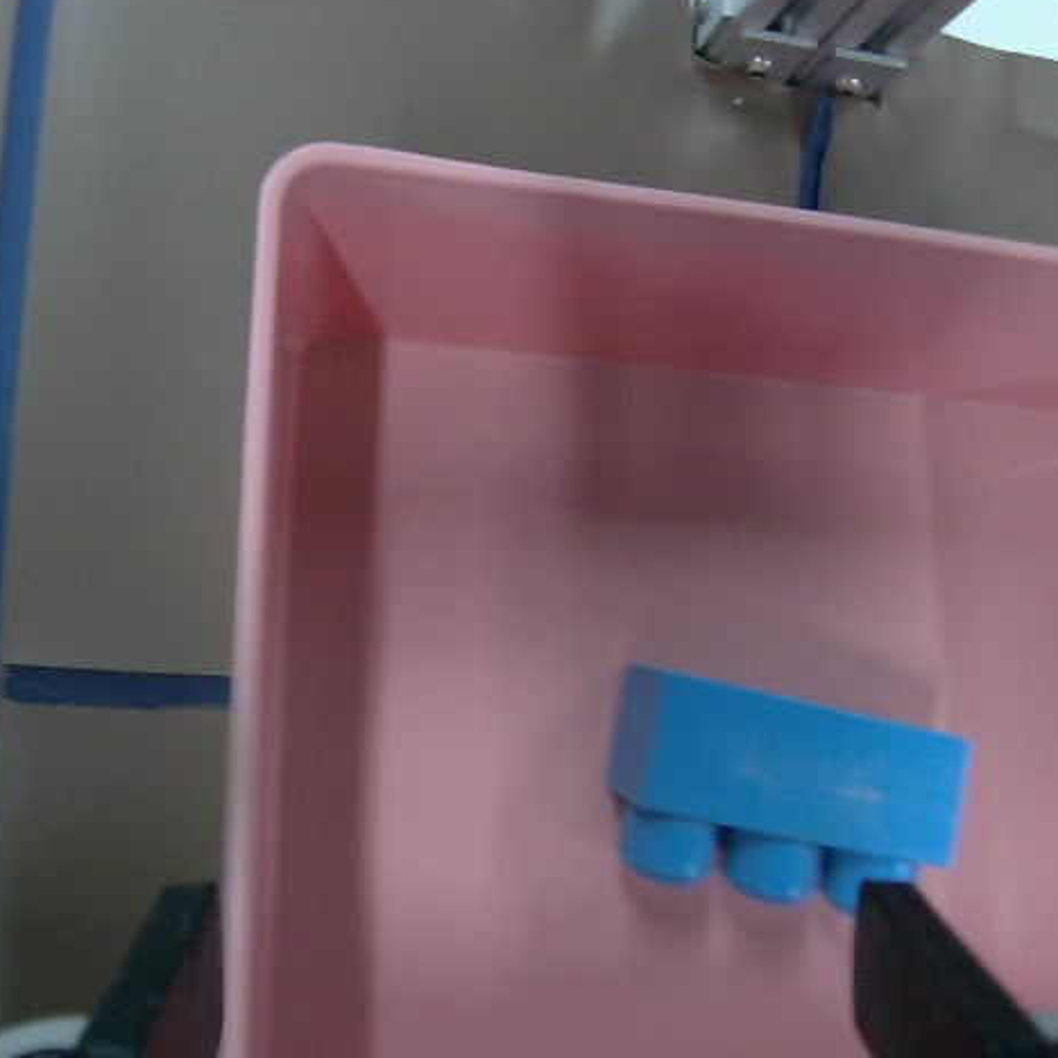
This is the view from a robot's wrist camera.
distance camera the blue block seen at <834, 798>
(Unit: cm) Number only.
29.4
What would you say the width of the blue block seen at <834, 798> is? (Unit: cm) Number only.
5.7
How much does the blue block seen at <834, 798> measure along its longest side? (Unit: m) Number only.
0.099
